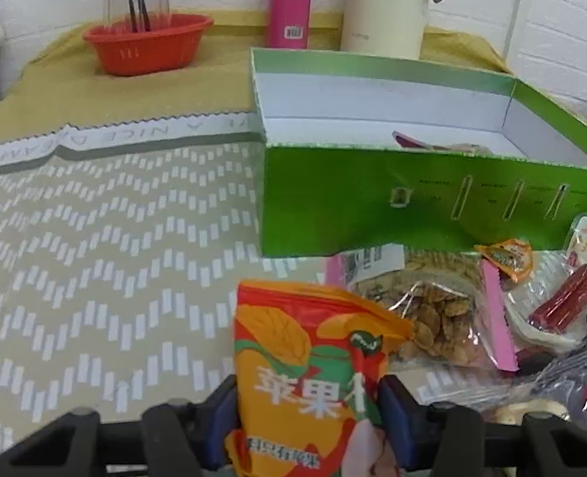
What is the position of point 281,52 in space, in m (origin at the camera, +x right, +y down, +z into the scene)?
(-0.013, -0.166, 0.372)

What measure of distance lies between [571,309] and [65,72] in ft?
2.152

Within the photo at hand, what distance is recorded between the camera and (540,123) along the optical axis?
376 mm

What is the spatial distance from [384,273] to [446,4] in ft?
2.397

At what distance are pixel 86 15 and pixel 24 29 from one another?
0.371 ft

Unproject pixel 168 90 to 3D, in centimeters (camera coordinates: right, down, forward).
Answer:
(-14.5, -17.2, 47.8)

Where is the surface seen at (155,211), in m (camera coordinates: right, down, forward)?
(-0.090, -0.018, 0.280)

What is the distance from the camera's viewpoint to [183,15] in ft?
2.017

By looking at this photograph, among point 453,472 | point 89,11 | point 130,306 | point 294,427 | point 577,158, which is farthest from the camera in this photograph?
point 89,11

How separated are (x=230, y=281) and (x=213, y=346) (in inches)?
1.75

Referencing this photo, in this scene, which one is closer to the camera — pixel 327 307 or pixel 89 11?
pixel 327 307

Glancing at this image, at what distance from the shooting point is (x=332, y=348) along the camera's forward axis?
14.8 centimetres

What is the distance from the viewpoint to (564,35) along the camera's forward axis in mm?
781

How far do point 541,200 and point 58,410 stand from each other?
0.285m

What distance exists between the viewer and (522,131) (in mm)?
405

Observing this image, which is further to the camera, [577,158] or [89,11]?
[89,11]

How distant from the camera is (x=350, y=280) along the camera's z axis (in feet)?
0.696

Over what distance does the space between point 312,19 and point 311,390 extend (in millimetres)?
695

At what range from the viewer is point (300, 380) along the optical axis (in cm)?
13.9

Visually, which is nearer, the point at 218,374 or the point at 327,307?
the point at 327,307

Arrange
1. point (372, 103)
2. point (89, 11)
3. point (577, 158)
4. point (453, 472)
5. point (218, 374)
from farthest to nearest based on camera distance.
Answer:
1. point (89, 11)
2. point (372, 103)
3. point (577, 158)
4. point (218, 374)
5. point (453, 472)

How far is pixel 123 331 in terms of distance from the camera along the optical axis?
199mm

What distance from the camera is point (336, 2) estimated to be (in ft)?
2.242
